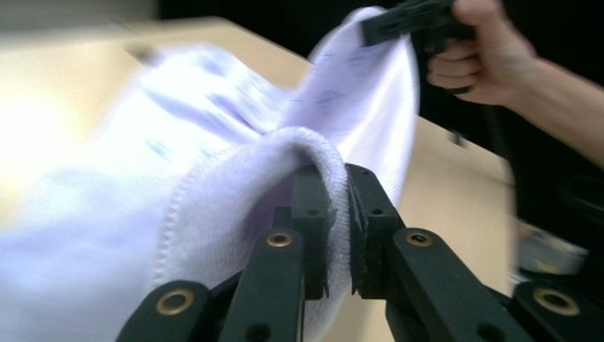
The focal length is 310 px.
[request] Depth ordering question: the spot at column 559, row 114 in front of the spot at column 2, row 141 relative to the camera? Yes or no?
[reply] No.
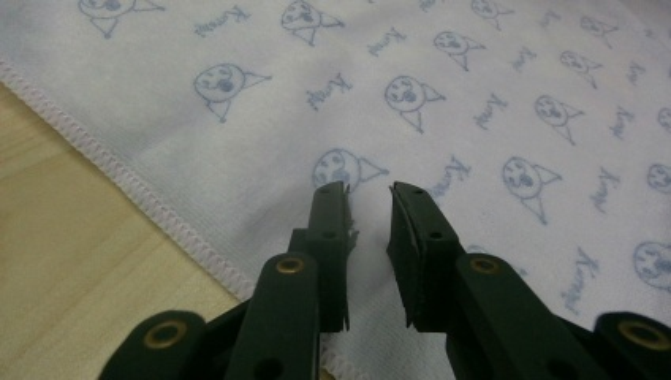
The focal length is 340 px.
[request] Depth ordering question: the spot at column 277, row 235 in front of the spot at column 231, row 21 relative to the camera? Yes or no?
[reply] Yes.
